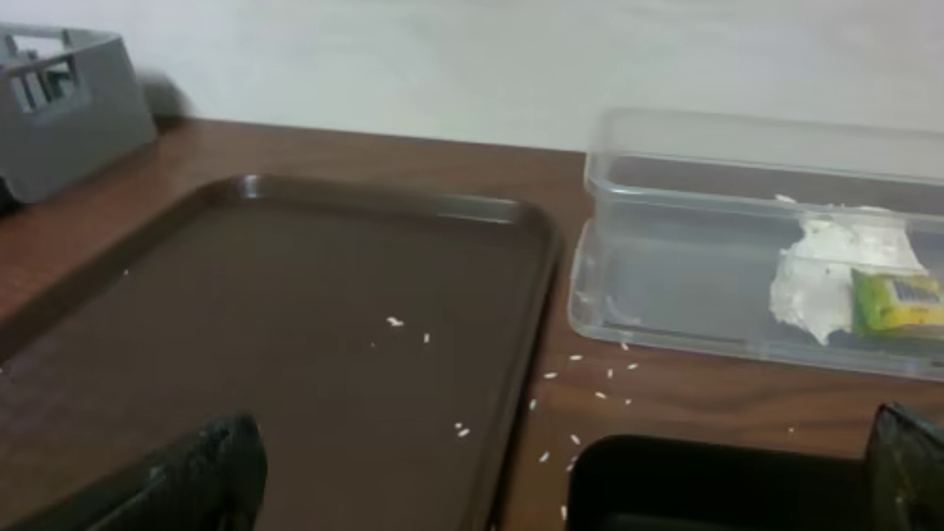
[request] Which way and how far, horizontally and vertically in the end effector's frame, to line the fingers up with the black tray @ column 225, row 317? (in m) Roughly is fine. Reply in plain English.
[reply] In the gripper's frame, pointing the fingers straight at the black tray @ column 225, row 317 calls for a shift of 0.20 m left and 0.13 m down.
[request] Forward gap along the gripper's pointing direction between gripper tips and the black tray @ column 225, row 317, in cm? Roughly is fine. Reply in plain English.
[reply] The forward offset of the black tray @ column 225, row 317 from the gripper's fingertips along the tool axis is 25 cm.
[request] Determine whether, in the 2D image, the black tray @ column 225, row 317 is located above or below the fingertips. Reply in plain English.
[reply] In the 2D image, the black tray @ column 225, row 317 is above the fingertips.
